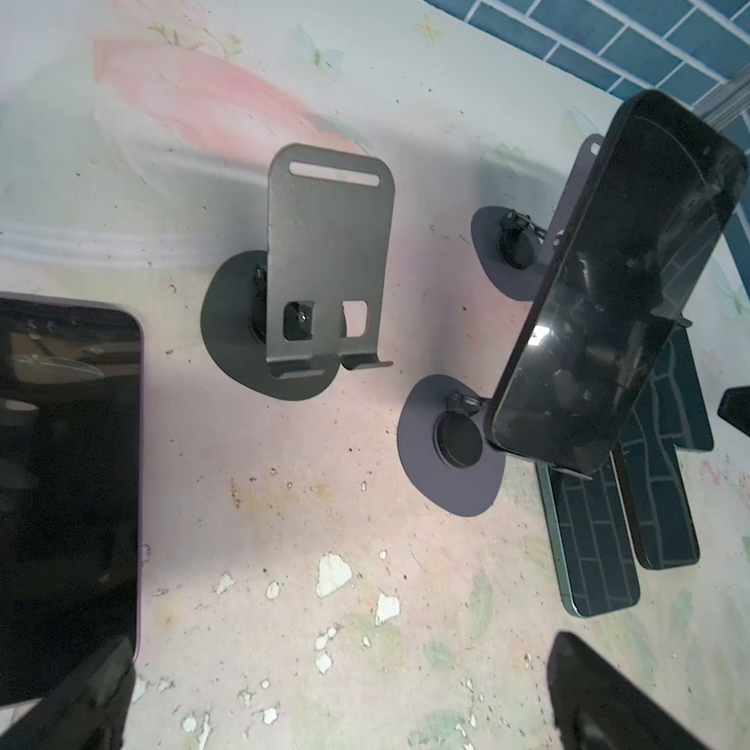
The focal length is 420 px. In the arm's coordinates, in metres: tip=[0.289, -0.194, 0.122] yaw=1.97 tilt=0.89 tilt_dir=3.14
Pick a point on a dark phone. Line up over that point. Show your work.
Dark phone: at (26, 569)
Where the gripper would land: (224, 612)
Offset right in the picture ≈ -0.077 m
Offset up in the picture ≈ 0.018 m
Picture right, in the arm's axes = (cos(yaw), sin(yaw)) = (cos(1.97), sin(1.97)) = (-0.389, 0.921)
Picture up, in the arm's axes = (-sin(yaw), cos(yaw)) = (-0.921, -0.389)
Move = offset right * picture right + offset up * picture up = -0.077 * (-0.389, 0.921) + 0.018 * (-0.921, -0.389) = (0.013, -0.078) m
Target = tip + move = (0.289, -0.194) + (0.013, -0.078) = (0.302, -0.272) m
Length of the move = sqrt(0.013^2 + (-0.078)^2) = 0.079 m
Lined up before moving (within 0.02 m)? 0.079 >= 0.02, so no
